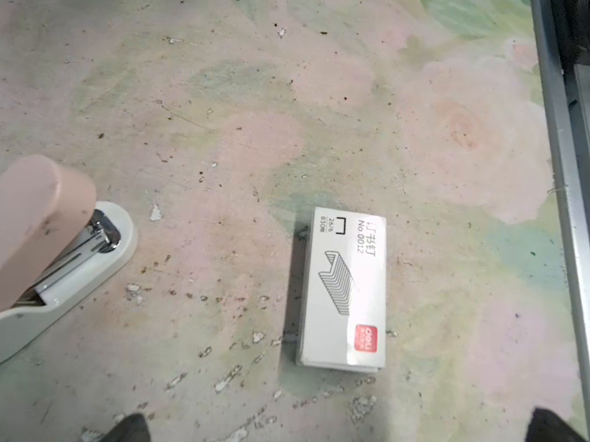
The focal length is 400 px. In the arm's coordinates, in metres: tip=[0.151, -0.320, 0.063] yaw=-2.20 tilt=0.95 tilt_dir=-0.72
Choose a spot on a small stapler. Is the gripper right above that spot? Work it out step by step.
Small stapler: pixel (35, 245)
Spot straight below the gripper: (311, 426)
Gap right in the picture ≈ -0.089 m
Gap up in the picture ≈ 0.047 m
Picture right, in the arm's axes = (cos(yaw), sin(yaw)) = (cos(-2.20), sin(-2.20)) = (-0.589, -0.808)
Picture up, in the arm's axes = (-sin(yaw), cos(yaw)) = (0.808, -0.589)
Move = gap right × picture right + gap up × picture up = -0.089 × (-0.589, -0.808) + 0.047 × (0.808, -0.589) = (0.090, 0.044) m
Goal = tip + move = (0.151, -0.320) + (0.090, 0.044) = (0.241, -0.276) m
Length of the move = √(0.090² + 0.044²) = 0.100 m
Lined up (within 0.02 m)? 0.100 ≥ 0.02, so no
